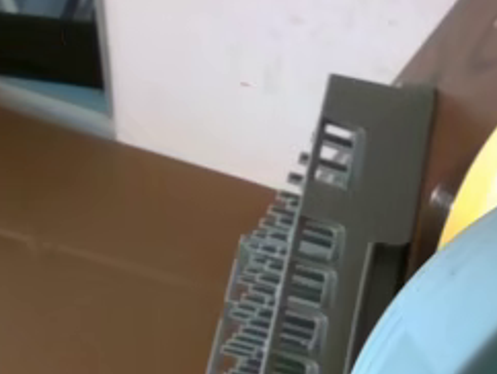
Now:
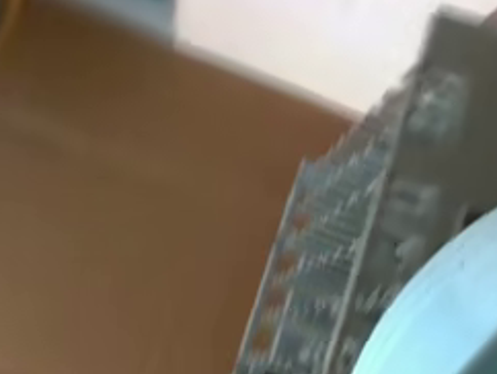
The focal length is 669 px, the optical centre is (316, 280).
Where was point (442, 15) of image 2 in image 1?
[333, 75]
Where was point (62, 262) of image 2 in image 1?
[16, 355]
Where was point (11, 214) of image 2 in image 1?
out of view
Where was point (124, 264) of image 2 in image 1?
[78, 352]
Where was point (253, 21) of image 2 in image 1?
[186, 113]
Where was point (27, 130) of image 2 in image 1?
out of view
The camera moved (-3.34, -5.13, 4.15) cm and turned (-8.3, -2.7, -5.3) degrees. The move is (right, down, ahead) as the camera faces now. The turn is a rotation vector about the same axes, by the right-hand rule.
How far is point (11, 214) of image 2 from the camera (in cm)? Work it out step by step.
Match in image 1: out of view, so can't triangulate
Depth: about 107.0 cm
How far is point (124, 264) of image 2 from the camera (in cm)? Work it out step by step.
Match in image 1: (78, 352)
Lens distortion: small
With the camera's turn undone = (78, 352) rotated by (8.3, 2.7, 5.3) degrees = (112, 234)
Shift in y = 234 - 264 = -30 px
Pixels from centre = 234 - 280 = -46 px
Depth = (focal length * move down - pixels from centre * move ahead) / shift = (669 * (-5.13) - (-46) * 4.15) / (-30) = (-3431.97 - (-190.9)) / (-30) = -3241.07 / (-30) = 108.0 cm
